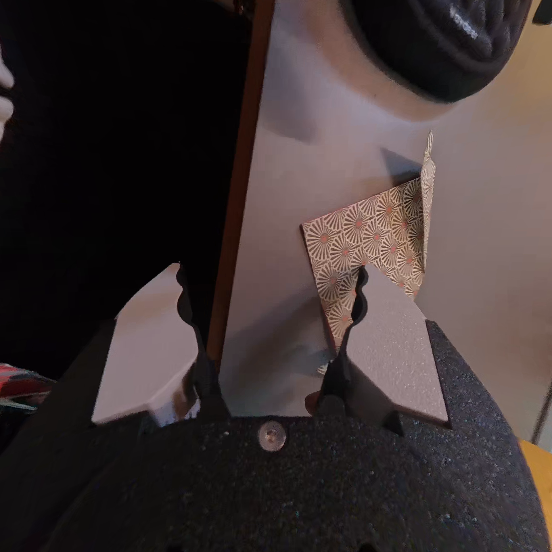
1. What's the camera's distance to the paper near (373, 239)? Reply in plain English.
The paper near (373, 239) appears at a camera distance of 141 mm.
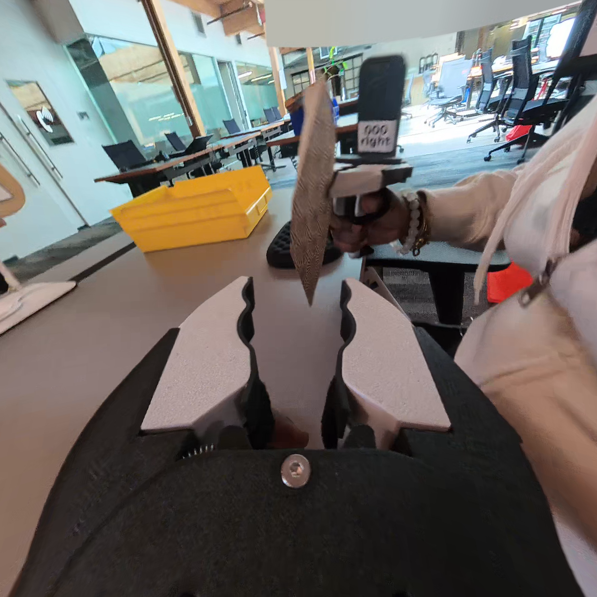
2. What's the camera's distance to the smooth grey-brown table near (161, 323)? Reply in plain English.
The smooth grey-brown table near (161, 323) appears at a camera distance of 335 mm.
